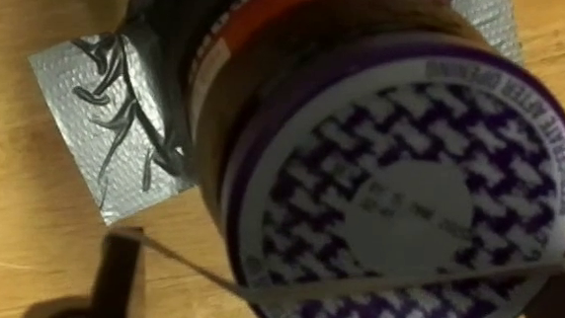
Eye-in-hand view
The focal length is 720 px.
How far are point (x=185, y=173) and point (x=461, y=2) from each other?
A) 0.12 meters
B) 0.07 meters
C) 0.20 meters
A
Could you tell me how far apart the elastic seen at (x=407, y=283) and point (x=196, y=99) really are?
A) 0.07 meters
B) 0.04 meters
C) 0.13 meters
D) 0.02 meters
A
Is the elastic seen at (x=407, y=283) nearer to the point the photo was taken from than point (x=461, y=2)?
A) No
B) Yes
B
Tell me how far into the scene point (x=185, y=173) sits, measured from the camera.
A) 0.27 meters
B) 0.13 meters
C) 0.58 meters
D) 1.24 meters
A
Length of the straight line joining point (x=24, y=228) and point (x=35, y=297)?
A) 0.02 meters
B) 0.03 meters
B
Distance, point (x=393, y=170) to point (x=13, y=47)?
A) 0.16 meters
B) 0.77 meters
C) 0.35 meters
A
Compared with point (x=35, y=297), is point (x=393, y=170) closer to the camera?
A) No
B) Yes
B
Need to know if point (x=24, y=228) is further from the camera than point (x=196, y=99).
A) Yes
B) No
A
